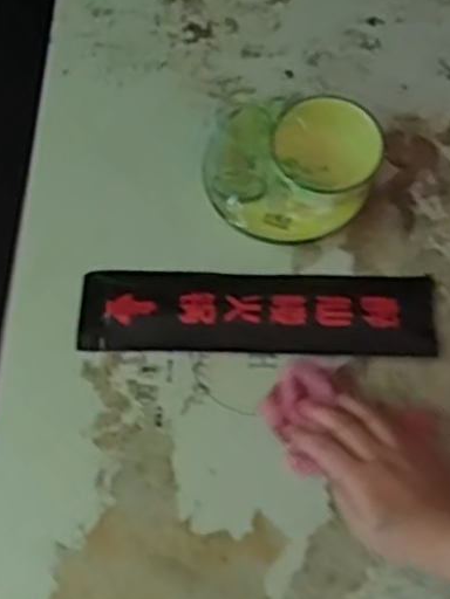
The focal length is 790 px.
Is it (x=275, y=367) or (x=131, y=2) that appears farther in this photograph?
(x=131, y=2)

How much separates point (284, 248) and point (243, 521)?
237 millimetres

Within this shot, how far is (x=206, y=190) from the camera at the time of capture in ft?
2.307

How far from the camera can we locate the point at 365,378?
2.137 ft

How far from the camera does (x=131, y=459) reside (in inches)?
24.74

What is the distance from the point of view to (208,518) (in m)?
0.608

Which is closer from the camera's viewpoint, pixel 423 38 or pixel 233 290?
pixel 233 290

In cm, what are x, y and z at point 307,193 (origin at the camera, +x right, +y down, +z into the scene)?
(7.0, -8.9, 67.9)

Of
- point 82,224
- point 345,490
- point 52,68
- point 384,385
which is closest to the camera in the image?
point 345,490

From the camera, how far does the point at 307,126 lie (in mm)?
688

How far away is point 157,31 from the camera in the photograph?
0.812 meters

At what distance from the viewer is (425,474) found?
574 mm

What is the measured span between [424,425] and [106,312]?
0.279m

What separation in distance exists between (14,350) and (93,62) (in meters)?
0.306

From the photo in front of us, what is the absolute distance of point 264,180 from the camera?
695mm

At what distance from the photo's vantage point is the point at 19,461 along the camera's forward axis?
0.627 meters

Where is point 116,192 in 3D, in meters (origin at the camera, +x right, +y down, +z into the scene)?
(-0.098, -0.096, 0.735)

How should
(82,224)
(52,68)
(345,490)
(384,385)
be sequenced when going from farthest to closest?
(52,68) → (82,224) → (384,385) → (345,490)

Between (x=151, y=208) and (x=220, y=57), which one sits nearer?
(x=151, y=208)

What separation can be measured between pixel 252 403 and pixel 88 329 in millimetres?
152

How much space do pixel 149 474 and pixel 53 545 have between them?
9.1cm

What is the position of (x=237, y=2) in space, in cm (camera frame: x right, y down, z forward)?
(1.3, -29.6, 82.4)

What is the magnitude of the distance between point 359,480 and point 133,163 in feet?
1.186
